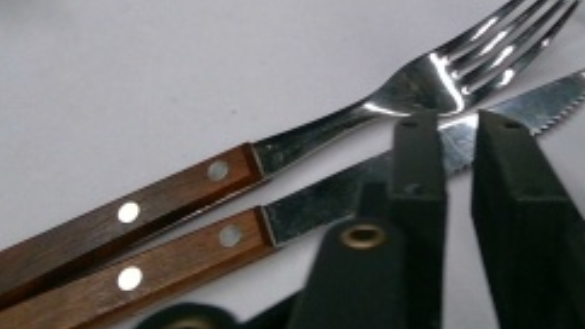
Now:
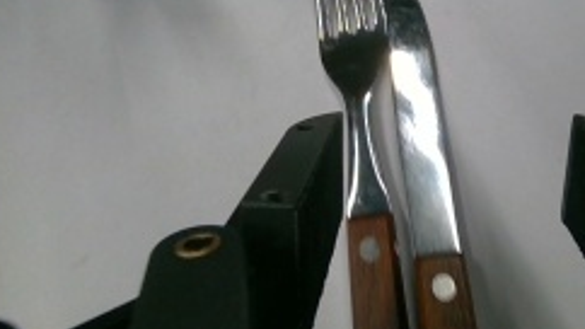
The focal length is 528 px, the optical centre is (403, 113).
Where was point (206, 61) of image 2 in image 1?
[30, 22]
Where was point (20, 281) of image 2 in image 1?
out of view
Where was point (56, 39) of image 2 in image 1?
out of view
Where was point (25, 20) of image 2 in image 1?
out of view
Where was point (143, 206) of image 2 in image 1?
out of view
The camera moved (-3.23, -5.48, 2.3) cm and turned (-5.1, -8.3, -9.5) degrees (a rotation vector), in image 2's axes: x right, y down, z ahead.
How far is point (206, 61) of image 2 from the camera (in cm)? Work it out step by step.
In image 1: (30, 22)
Lens distortion: small
Without the rotation = (30, 22) rotated by (5.1, 8.3, 9.5) degrees = (149, -69)
Disparity in y = -69 - 61 = -130 px
Pixels from centre = -69 - 113 = -182 px
Depth = (focal length * move down - pixels from centre * move ahead) / disparity = (528 * (-5.48) - (-182) * 2.3) / (-130) = (-2893.44 - (-418.6)) / (-130) = -2474.84 / (-130) = 19.0 cm
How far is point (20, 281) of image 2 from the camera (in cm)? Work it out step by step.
In image 1: out of view, so can't triangulate
Estimated depth ~ 16.3 cm
